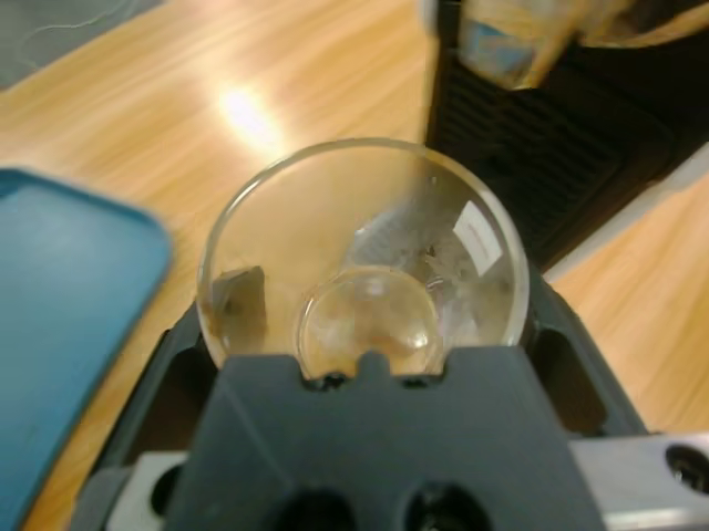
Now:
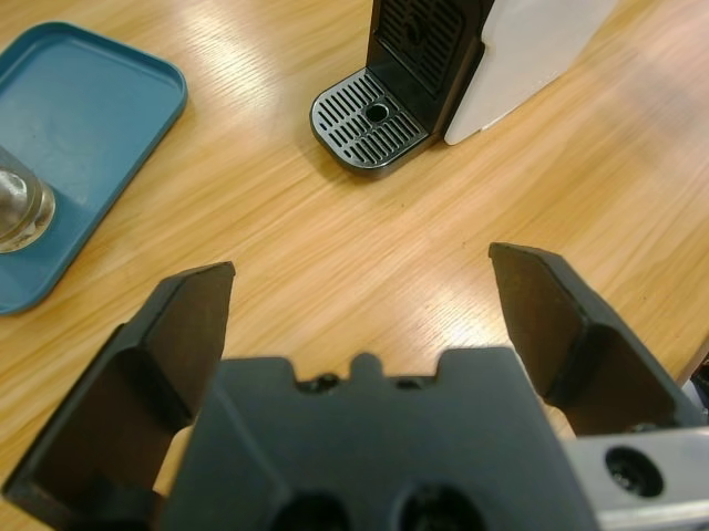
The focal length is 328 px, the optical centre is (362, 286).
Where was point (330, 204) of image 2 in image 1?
hidden
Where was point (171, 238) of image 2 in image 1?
hidden
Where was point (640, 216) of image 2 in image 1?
out of view
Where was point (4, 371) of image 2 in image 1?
out of view
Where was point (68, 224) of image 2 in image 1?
[8, 469]
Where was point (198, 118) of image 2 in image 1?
[186, 282]
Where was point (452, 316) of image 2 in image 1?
out of view
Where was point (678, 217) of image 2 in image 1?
out of view
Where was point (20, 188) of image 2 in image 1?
out of view
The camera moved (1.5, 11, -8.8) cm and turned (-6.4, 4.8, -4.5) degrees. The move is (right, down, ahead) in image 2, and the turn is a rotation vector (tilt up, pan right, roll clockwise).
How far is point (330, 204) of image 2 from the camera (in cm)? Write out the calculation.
Match in image 1: hidden, so can't triangulate
Depth by eye ≈ 27.3 cm
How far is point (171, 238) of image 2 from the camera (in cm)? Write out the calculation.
Match in image 1: hidden, so can't triangulate
Depth by eye ≈ 25.1 cm
